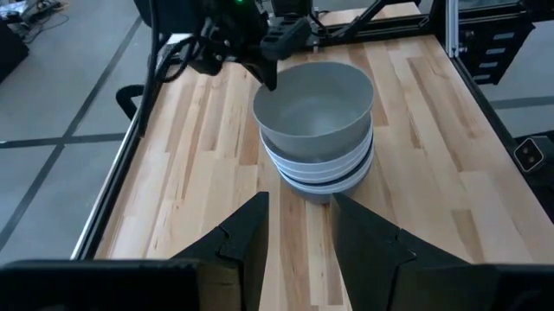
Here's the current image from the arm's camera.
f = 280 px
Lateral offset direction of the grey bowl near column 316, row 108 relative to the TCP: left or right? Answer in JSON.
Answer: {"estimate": "right"}
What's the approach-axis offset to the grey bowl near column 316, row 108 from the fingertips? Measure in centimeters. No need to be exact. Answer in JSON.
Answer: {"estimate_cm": 33}
